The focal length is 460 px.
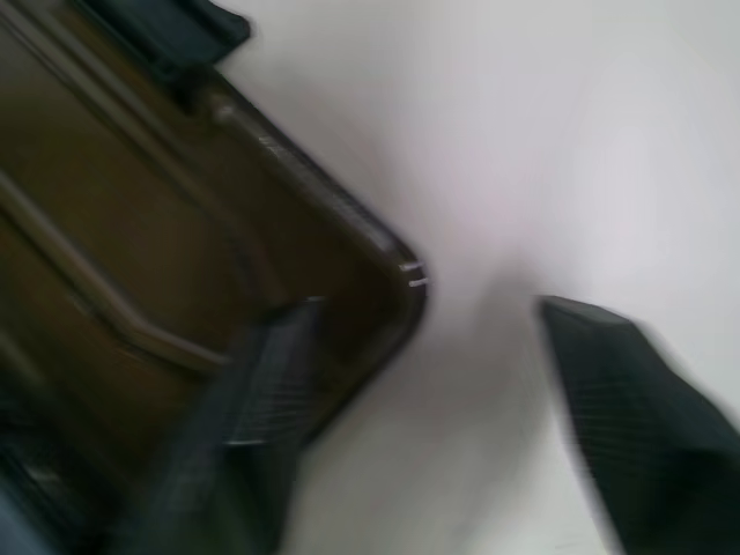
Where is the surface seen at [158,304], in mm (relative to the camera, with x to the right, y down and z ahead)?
(-46, 6, 101)

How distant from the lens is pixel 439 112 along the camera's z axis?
116 mm

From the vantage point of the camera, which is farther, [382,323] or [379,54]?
[379,54]

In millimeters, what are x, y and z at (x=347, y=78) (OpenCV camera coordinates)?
(-4, -50, 114)

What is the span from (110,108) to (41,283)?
4.6cm

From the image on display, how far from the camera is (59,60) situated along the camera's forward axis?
0.377 feet

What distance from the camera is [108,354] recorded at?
0.10 m

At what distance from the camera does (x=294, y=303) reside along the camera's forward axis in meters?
0.09

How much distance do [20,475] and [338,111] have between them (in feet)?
0.33

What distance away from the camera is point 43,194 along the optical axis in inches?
4.31

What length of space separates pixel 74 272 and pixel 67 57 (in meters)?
0.06

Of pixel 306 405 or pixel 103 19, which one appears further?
pixel 103 19

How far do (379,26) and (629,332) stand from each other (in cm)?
9.7

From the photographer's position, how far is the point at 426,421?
0.10 m

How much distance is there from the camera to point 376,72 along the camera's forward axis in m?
0.12

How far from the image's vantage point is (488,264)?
105 mm

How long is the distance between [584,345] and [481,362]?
26 mm

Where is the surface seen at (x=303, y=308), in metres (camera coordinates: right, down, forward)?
(-0.011, 0.006, 0.084)

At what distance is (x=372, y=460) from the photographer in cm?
9.5

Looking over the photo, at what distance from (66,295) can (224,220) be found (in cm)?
4.1
